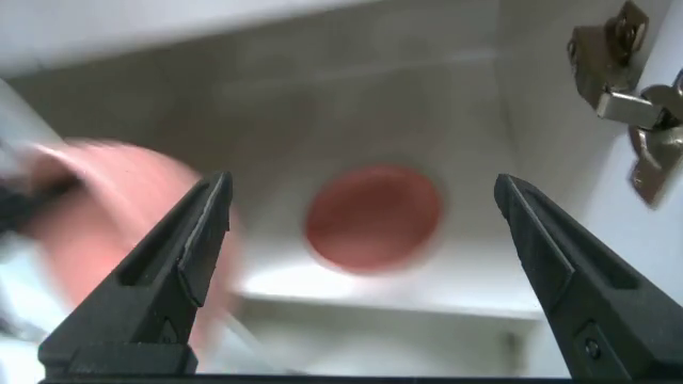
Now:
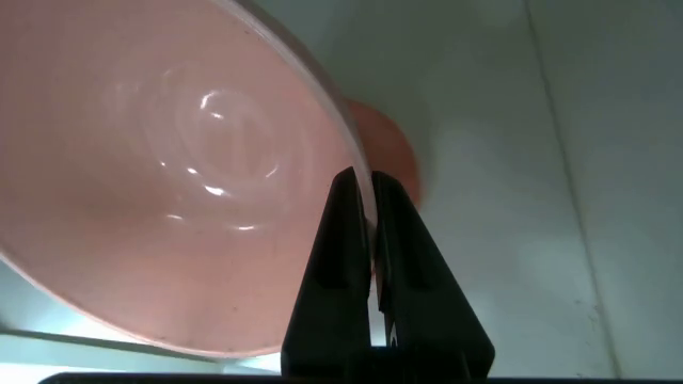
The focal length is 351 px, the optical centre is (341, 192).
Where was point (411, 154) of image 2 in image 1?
[436, 195]
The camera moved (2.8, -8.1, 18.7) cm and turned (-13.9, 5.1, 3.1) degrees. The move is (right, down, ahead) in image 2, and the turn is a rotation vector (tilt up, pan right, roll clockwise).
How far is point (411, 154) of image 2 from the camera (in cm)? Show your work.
Match in image 1: (436, 195)
Lens distortion: small
With the camera's turn undone = (436, 195) rotated by (13.9, -5.1, -3.1) degrees = (403, 105)
Shift in y = 105 - 154 = -49 px
Pixels from centre = 105 - 192 = -87 px
Depth = (focal length · move down - pixels from centre · move ahead) / shift = (351 · (-8.1) - (-87) · 18.7) / (-49) = (-2843.1 - (-1626.9)) / (-49) = -1216.2 / (-49) = 24.8 cm
